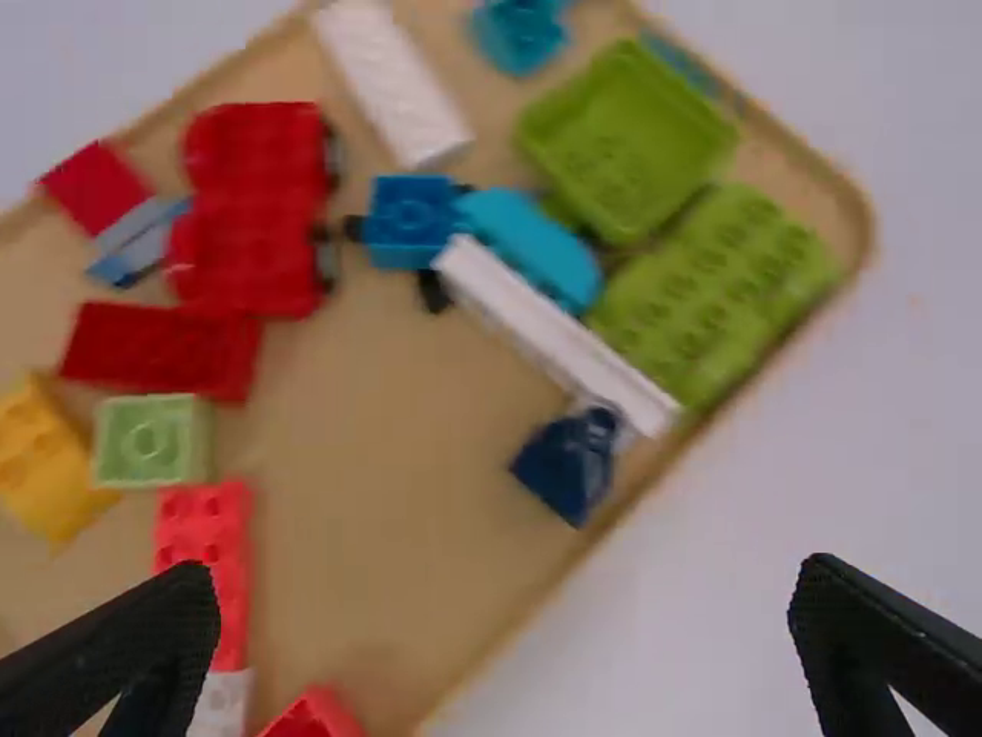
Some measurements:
<question>How long is the long white block at pixel (547,324), as best you can tell? Use a full sentence.</question>
<answer>End to end, the long white block at pixel (547,324) spans about 9.9 cm.</answer>
<question>Need depth of the long white block at pixel (547,324) from the camera. Use a full sentence.</question>
<answer>The estimated depth of the long white block at pixel (547,324) from the camera is 21.0 cm.</answer>
<question>How wide is the long white block at pixel (547,324), for grasping purposes? Use a full sentence.</question>
<answer>The physical width of the long white block at pixel (547,324) comes out to 1.9 cm.</answer>
<question>If you stretched a string from the yellow block at pixel (43,461) straight to the long white block at pixel (547,324), how long would it be? Use a full sentence.</question>
<answer>The distance from the yellow block at pixel (43,461) to the long white block at pixel (547,324) is 18.8 cm.</answer>
